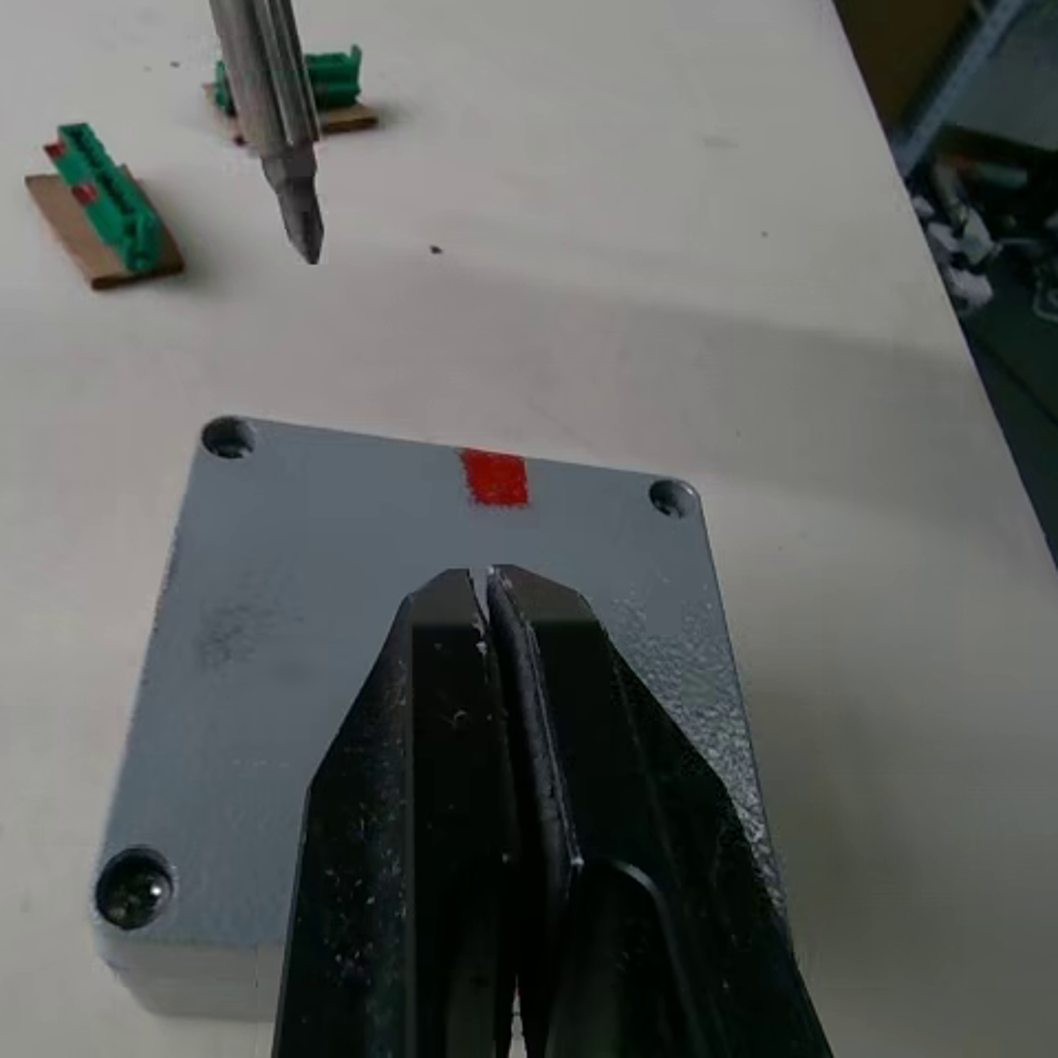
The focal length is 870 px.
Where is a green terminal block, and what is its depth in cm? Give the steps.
Pixel: (117, 208)
Endpoints: (86, 211), (131, 180)
Size in the image = √((131 − 86)² + (211 − 180)²) = 55 px
Real size ≈ 1.4 cm
Depth = focal length × real size / size in the image = 870 × 1.4 / 55 = 22.1 cm
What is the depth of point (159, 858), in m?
0.094
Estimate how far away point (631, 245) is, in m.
0.266
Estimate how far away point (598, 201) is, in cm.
27.7
